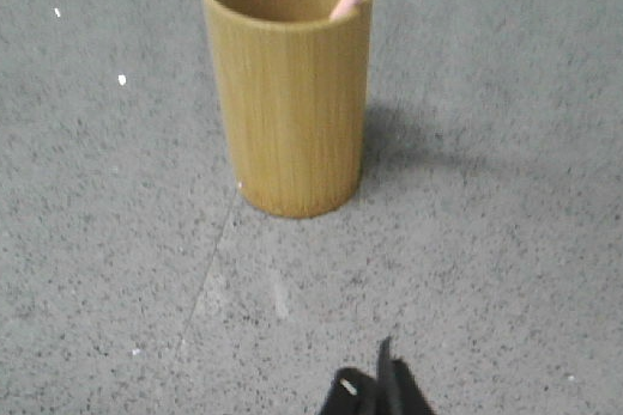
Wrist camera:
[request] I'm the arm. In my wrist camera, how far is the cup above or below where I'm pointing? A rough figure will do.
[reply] Up: 55 millimetres.
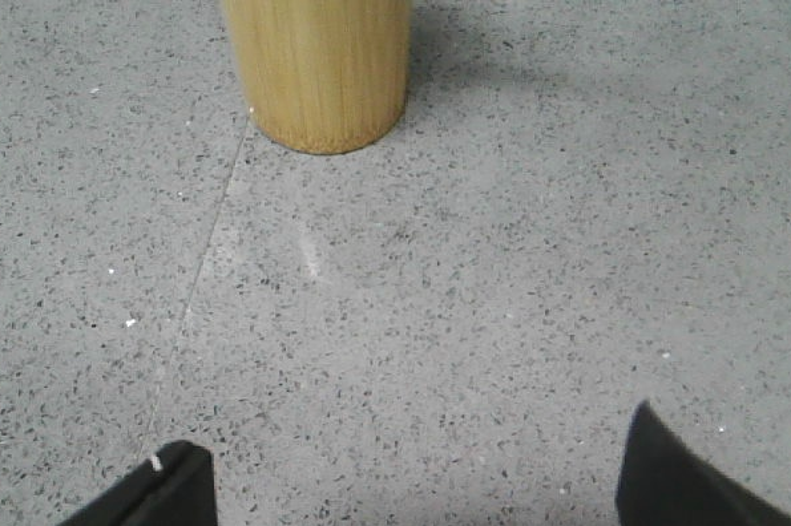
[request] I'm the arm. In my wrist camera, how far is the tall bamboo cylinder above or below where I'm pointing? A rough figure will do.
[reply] Up: 69 millimetres.
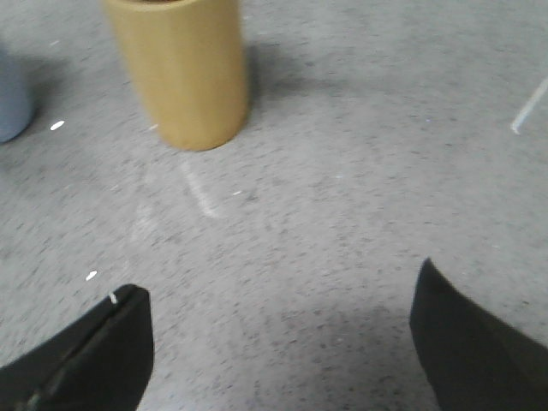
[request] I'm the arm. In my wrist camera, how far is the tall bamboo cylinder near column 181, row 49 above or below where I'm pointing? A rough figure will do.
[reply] Up: 64 millimetres.
